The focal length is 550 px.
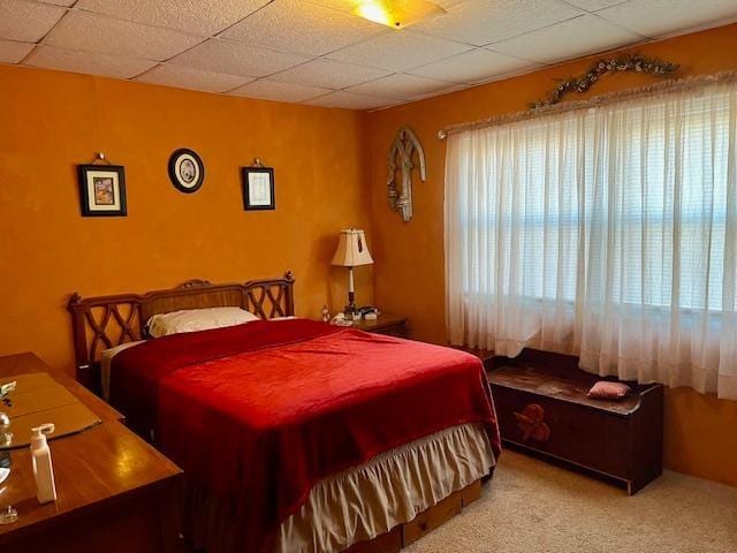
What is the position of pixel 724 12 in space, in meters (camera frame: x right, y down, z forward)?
(1.66, -1.23, 2.58)

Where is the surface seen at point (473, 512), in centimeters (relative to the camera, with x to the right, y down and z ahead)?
(53, 119, 280)

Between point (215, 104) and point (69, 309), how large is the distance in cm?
167

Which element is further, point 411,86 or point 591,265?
point 411,86

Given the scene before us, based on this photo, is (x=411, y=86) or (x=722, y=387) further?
(x=411, y=86)

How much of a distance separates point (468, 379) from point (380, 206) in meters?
2.26

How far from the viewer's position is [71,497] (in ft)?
4.67

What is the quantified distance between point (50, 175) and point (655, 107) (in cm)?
341

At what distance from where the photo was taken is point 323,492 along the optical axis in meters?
2.20

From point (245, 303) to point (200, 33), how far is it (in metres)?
1.95

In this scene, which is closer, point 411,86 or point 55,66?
point 55,66

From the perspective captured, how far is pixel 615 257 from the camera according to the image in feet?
10.5

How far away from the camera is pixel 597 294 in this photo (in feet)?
10.8

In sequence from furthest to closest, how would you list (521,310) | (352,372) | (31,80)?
(521,310)
(31,80)
(352,372)

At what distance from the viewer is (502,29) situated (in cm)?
272

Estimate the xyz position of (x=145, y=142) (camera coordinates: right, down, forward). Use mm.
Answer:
(-1433, -863, 3564)

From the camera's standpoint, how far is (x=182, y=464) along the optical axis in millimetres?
2395

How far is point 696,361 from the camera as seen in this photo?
2904mm

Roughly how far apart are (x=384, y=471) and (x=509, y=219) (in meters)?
2.01

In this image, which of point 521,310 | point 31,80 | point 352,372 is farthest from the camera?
point 521,310

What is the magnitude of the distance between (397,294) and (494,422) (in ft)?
6.33

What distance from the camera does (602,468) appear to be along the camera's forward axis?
299 cm

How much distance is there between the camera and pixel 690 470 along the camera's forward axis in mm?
3076
